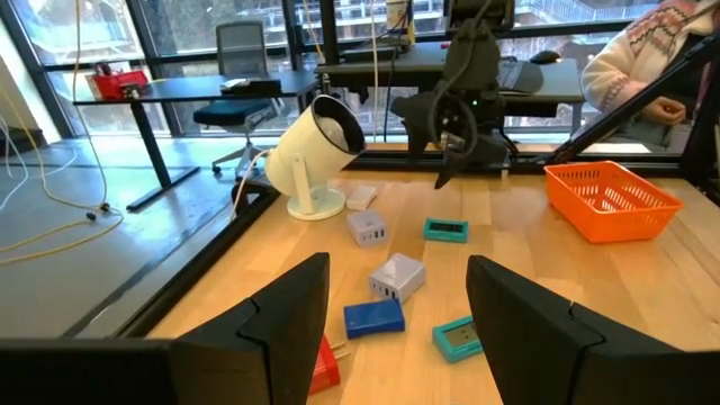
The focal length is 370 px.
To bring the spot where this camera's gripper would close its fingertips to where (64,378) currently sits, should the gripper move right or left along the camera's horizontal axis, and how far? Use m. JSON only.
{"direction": "left", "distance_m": 0.040}

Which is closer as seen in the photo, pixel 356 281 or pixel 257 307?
pixel 257 307

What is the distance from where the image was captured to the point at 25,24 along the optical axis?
11.792ft

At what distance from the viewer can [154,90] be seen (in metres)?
2.338

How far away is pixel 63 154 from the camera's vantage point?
152.11 inches

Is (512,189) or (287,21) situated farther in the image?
(287,21)

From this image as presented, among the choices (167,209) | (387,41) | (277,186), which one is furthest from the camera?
(167,209)

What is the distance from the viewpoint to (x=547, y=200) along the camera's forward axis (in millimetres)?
601

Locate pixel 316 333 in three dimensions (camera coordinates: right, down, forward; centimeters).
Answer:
(-1.2, 3.2, 9.0)

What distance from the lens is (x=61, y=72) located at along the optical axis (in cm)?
372.8

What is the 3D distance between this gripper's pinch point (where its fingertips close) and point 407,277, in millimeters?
320

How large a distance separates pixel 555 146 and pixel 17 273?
106.94 inches

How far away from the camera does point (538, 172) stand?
0.684 m

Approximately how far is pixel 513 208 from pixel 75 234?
9.174 ft

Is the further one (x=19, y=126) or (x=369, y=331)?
(x=19, y=126)

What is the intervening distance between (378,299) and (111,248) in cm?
235.1

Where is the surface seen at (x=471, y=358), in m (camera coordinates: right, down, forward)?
(0.105, 0.147, 0.349)

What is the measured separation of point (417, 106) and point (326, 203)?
0.804 ft

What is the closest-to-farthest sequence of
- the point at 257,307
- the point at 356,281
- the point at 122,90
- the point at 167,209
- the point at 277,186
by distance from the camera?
1. the point at 257,307
2. the point at 356,281
3. the point at 277,186
4. the point at 122,90
5. the point at 167,209

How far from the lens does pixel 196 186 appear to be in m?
2.922

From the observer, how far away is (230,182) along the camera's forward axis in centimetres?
291.1

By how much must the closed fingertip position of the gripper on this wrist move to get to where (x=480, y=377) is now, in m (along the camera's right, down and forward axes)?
(0.097, 0.137, 0.221)

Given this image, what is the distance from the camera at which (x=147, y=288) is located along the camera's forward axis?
5.913 feet

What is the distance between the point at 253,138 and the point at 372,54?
2.555 metres

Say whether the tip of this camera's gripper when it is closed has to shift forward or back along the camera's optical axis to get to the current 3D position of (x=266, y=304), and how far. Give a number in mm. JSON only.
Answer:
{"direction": "back", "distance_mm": 38}

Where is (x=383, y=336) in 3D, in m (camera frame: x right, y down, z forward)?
(0.021, 0.137, 0.381)

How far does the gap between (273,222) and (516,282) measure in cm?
55.9
